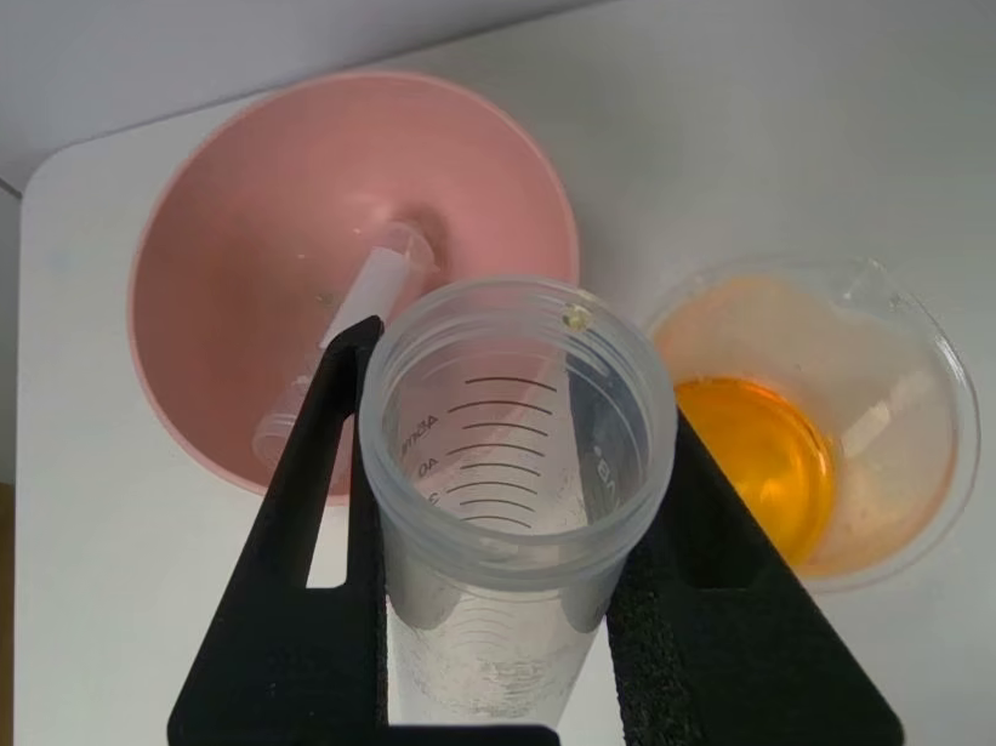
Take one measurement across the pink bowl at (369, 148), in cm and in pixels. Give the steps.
Real size ≈ 14.9 cm
Opposite edges: (139, 377), (516, 124)
Size in the image = √((516 − 139)² + (377 − 124)²) = 454 px
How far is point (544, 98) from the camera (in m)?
0.344
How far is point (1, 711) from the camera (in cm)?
104.5
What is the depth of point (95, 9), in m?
0.304
